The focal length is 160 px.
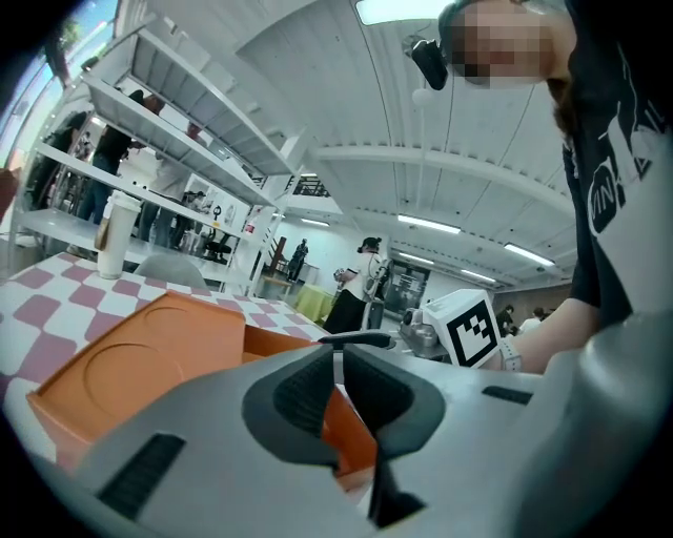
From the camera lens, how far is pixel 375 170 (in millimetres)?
2436

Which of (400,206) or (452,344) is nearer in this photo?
(452,344)

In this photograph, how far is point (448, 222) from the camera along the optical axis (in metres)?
3.00

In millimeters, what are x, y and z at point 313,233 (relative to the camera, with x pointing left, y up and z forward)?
(739, 1113, 5086)

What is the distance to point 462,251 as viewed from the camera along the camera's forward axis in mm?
3859

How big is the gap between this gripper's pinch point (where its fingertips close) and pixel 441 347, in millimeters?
94

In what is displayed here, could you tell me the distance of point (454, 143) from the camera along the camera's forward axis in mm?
1341

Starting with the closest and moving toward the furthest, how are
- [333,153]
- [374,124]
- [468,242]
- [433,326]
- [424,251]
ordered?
[433,326] < [374,124] < [333,153] < [468,242] < [424,251]

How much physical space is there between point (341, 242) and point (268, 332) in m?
4.62

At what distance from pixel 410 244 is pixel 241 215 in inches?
201.45

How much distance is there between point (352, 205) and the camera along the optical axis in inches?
156.64

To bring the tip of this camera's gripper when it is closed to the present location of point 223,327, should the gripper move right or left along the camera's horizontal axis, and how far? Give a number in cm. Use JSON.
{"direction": "left", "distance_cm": 16.8}

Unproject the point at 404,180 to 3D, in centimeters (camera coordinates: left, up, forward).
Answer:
(-115.4, 149.6, 238.7)

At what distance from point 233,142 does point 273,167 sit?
1.642 ft

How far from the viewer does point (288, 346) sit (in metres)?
0.28

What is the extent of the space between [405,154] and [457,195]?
1.28 meters

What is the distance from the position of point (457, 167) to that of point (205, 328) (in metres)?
2.46

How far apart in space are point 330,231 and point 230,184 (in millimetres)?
3789

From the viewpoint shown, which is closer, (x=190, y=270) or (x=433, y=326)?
(x=433, y=326)

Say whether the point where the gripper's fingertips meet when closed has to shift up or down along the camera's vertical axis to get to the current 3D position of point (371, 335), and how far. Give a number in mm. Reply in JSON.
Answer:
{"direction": "down", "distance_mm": 36}

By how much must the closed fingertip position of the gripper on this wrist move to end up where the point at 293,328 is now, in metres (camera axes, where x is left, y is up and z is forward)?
(0.138, -0.132, 0.349)

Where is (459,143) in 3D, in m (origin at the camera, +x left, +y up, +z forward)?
(-1.454, 1.482, 1.311)

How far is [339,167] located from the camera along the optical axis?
2670 millimetres

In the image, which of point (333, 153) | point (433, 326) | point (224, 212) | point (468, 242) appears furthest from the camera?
point (224, 212)

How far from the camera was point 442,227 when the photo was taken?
8.382 ft

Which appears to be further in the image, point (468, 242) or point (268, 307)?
point (468, 242)

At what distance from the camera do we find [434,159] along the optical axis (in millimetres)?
1536
